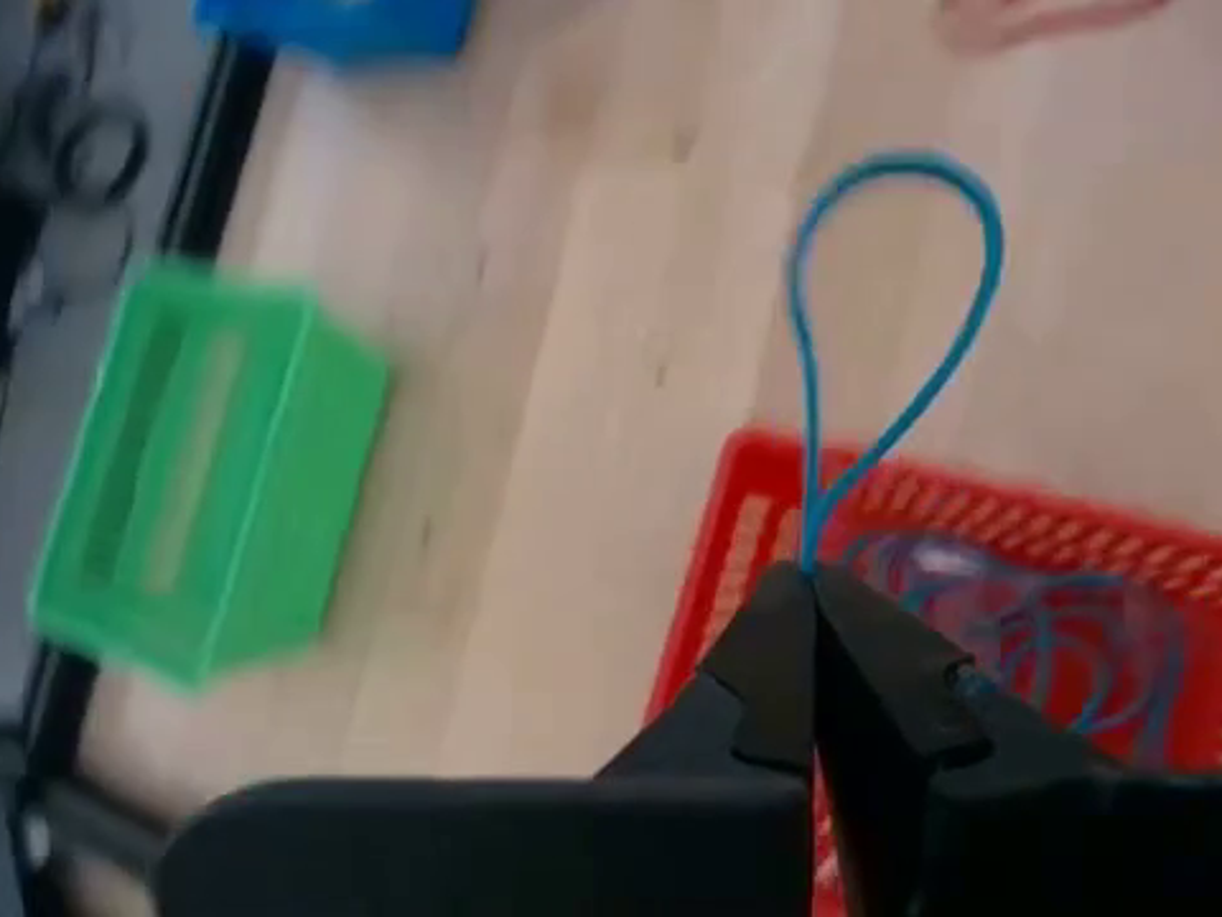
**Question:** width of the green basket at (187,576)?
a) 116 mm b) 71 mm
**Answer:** a

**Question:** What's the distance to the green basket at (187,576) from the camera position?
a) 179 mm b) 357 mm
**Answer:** b

